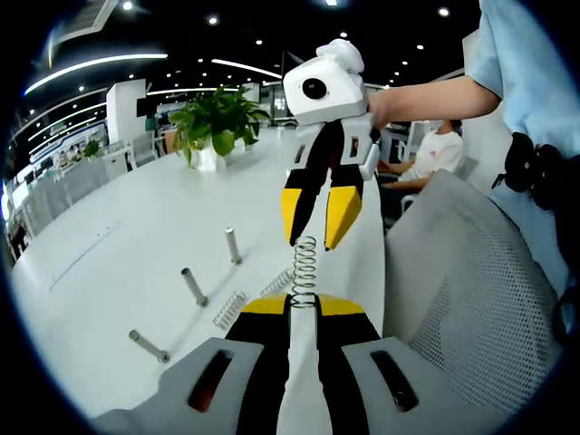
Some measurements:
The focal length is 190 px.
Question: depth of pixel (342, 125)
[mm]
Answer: 178 millimetres

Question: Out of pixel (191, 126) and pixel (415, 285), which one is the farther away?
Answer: pixel (191, 126)

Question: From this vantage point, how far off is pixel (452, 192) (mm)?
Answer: 191 millimetres

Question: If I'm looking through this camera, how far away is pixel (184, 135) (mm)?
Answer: 566 millimetres

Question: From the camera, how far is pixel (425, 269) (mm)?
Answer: 191 millimetres

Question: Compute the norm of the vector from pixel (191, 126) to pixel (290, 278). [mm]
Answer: 549 millimetres

